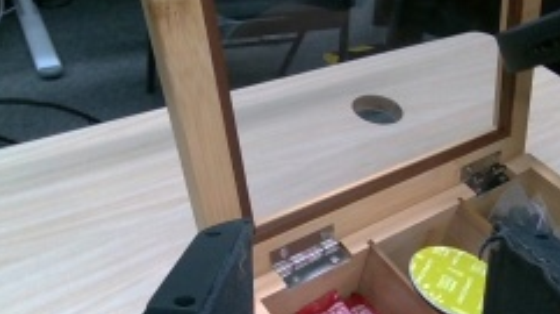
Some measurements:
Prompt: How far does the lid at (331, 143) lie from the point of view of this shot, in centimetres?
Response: 24.8 centimetres

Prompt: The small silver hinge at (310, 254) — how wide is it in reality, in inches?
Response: 0.7 inches

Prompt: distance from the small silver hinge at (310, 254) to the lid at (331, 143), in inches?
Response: 2.2 inches

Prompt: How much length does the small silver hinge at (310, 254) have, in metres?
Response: 0.034 metres

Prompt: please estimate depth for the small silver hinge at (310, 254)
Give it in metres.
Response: 0.252 metres

